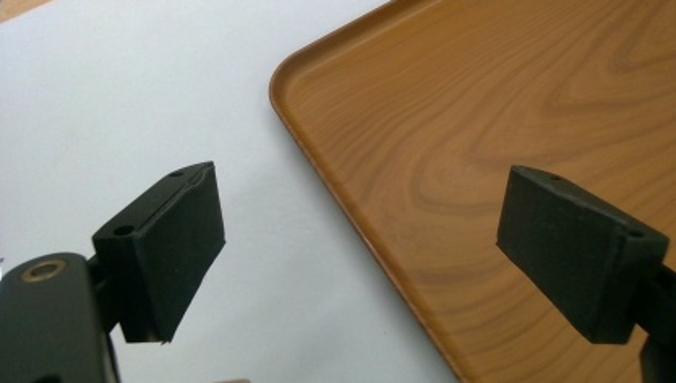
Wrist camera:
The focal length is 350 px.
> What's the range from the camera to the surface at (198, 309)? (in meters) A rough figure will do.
The range from the camera to the surface at (198, 309) is 0.18 m.
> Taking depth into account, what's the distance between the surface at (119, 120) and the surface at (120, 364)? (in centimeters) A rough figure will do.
A string stretched from the surface at (119, 120) to the surface at (120, 364) would measure 16 cm.
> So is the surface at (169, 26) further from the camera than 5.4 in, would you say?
yes
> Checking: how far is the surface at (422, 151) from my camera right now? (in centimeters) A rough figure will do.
The surface at (422, 151) sits 20 cm from the camera.
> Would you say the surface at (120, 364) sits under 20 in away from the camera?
yes
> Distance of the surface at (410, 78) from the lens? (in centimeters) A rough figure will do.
The z-distance from the camera to the surface at (410, 78) is 22 cm.
